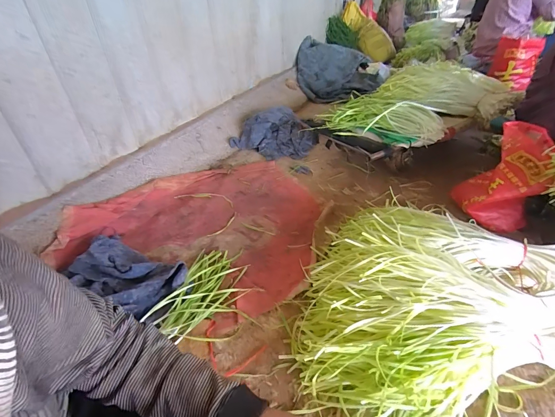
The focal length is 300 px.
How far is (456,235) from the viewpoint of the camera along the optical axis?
854 mm

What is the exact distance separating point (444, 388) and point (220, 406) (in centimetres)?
53.4

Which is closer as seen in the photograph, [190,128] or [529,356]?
[529,356]

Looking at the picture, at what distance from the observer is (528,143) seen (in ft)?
3.572

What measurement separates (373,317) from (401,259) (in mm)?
172

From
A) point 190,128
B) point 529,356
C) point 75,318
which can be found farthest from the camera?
point 190,128

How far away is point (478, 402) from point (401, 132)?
1172 millimetres

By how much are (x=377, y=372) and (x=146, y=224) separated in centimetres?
100.3

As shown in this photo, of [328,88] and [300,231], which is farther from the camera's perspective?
[328,88]

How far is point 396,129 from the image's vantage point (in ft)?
4.986

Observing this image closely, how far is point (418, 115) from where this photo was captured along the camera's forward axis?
147.5 centimetres

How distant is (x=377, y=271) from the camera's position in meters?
0.802

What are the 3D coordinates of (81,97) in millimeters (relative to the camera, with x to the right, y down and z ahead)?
(-791, -450, 1228)

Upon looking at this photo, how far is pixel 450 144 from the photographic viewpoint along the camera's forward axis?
183.9 cm

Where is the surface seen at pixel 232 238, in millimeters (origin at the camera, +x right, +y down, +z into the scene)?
(-174, 114, 1175)

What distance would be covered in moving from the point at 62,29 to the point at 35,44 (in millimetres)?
119

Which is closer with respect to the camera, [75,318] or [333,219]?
[75,318]

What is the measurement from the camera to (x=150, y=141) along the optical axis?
1548 millimetres

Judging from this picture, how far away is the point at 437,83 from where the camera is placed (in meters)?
1.598

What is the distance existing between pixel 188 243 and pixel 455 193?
3.618 ft

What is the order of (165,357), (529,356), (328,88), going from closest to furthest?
(165,357) < (529,356) < (328,88)

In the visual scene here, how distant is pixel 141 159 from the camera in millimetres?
1490

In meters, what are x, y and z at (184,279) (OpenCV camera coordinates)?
(-0.287, 0.220, 0.942)
